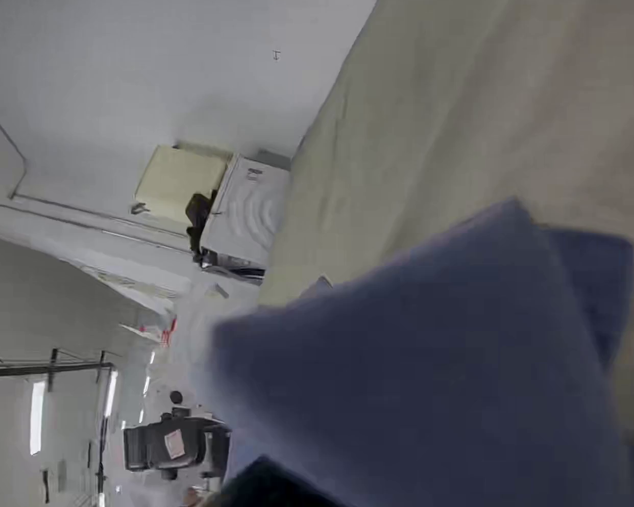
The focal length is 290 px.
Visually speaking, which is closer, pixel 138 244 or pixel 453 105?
pixel 453 105

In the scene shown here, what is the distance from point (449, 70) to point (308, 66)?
1.132 metres

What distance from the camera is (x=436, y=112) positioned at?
5.46 inches

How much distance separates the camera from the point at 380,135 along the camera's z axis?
0.222 metres

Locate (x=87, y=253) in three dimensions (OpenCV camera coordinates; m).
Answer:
(-1.970, -0.078, 2.001)

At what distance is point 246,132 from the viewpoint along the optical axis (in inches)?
58.27

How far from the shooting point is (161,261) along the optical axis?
203.8cm

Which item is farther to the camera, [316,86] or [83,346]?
[83,346]

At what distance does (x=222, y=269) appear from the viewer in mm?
1304

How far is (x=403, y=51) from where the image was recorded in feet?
0.736

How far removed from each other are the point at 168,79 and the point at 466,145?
1.536m

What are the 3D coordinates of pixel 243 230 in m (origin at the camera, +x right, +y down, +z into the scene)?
(-0.343, -0.114, 1.343)

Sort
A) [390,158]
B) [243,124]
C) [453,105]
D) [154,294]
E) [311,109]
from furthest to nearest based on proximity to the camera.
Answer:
[154,294] > [243,124] > [311,109] > [390,158] > [453,105]

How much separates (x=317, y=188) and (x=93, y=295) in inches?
208.41

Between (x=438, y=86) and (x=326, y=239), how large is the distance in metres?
0.187

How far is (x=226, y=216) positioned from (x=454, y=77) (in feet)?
4.325

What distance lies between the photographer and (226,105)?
4.277 ft

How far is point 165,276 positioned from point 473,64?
2.481 metres

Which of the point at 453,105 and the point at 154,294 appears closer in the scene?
the point at 453,105

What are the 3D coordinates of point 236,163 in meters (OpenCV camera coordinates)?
(-0.424, -0.486, 1.472)

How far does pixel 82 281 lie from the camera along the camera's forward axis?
3800 millimetres

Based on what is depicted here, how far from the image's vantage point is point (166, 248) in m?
2.076

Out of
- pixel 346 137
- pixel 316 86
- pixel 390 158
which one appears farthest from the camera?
pixel 316 86
